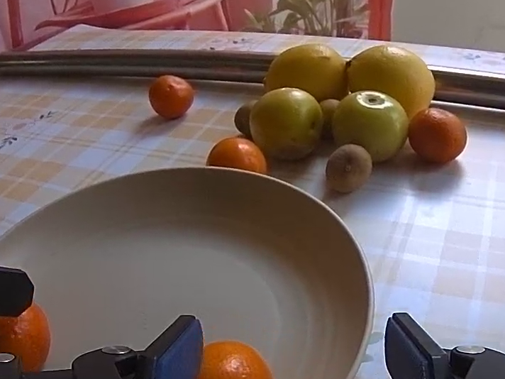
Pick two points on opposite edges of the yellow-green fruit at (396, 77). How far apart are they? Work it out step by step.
Actual span ≈ 6.1 cm
Endpoints: (352, 59), (432, 93)
Span in pixels = √((432 - 352)² + (93 - 59)²) = 87 px
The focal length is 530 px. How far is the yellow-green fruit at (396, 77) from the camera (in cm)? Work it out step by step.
Depth = focal length · actual span / span in pixels = 530 · 6.1 / 87 = 37.2 cm
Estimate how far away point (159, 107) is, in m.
0.404
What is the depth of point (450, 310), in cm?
23.2
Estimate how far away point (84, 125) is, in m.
0.421
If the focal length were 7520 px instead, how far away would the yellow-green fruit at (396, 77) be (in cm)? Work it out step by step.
Depth = focal length · actual span / span in pixels = 7520 · 6.1 / 87 = 527.3 cm
